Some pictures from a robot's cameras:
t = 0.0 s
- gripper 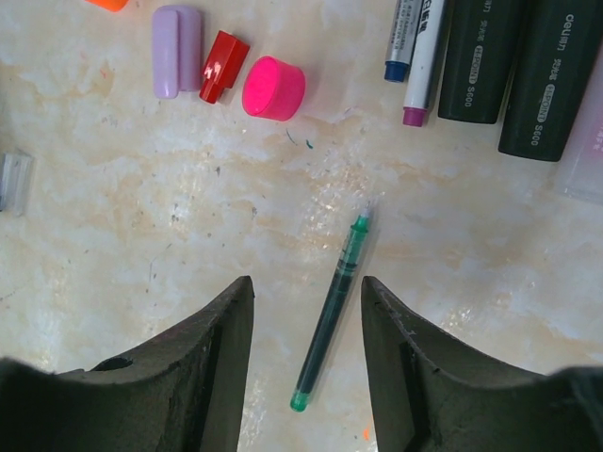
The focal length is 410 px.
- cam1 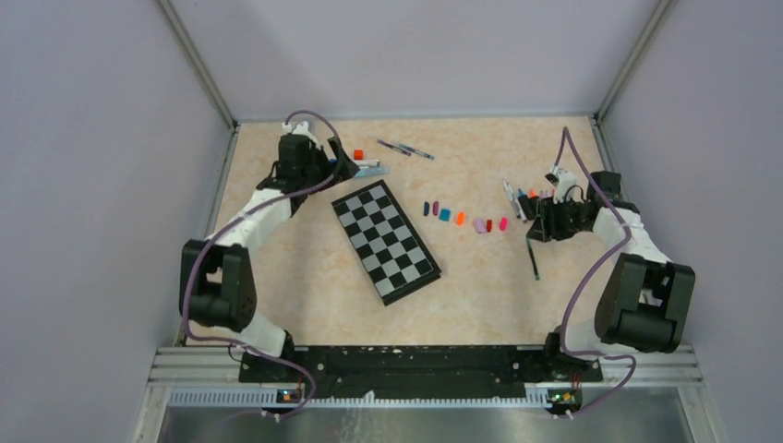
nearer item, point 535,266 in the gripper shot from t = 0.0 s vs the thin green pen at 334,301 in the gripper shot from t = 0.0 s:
point 535,266 in the gripper shot from t = 0.0 s
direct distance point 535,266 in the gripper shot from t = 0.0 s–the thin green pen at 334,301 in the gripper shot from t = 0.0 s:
95 mm
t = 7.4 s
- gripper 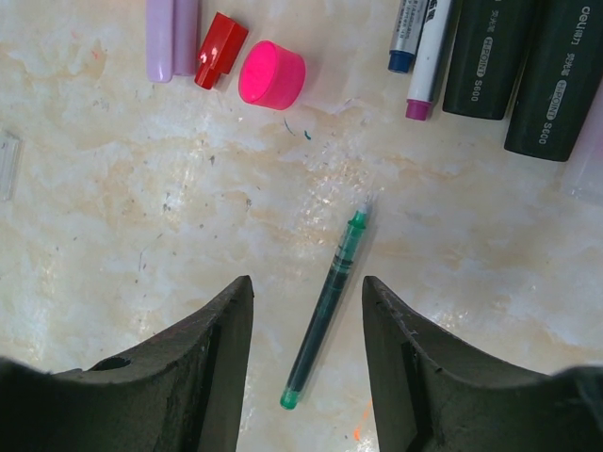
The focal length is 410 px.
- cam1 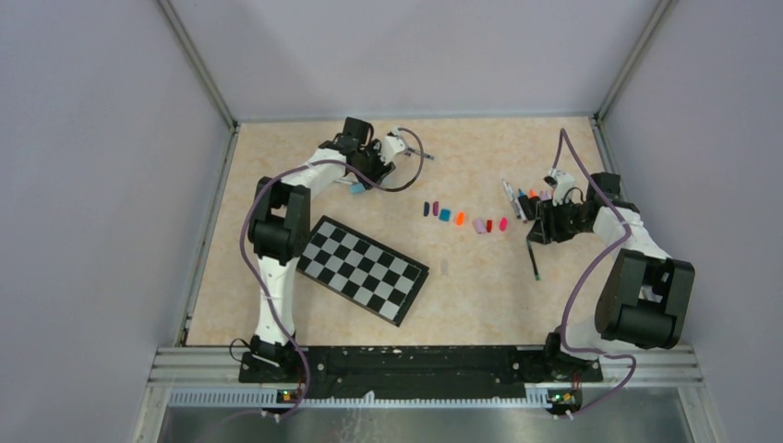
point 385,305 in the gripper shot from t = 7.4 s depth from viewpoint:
109 mm
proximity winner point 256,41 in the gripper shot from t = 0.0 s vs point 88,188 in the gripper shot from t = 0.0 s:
point 256,41 in the gripper shot from t = 0.0 s
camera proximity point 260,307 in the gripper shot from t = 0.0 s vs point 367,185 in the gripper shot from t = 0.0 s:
point 367,185 in the gripper shot from t = 0.0 s
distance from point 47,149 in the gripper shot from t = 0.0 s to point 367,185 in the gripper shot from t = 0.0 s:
206 mm
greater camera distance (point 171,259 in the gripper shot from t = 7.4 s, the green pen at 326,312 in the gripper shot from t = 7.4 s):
point 171,259 in the gripper shot from t = 7.4 s
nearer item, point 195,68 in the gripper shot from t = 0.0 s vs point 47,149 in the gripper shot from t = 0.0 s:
point 195,68 in the gripper shot from t = 0.0 s
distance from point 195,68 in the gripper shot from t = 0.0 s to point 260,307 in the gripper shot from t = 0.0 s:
131 mm
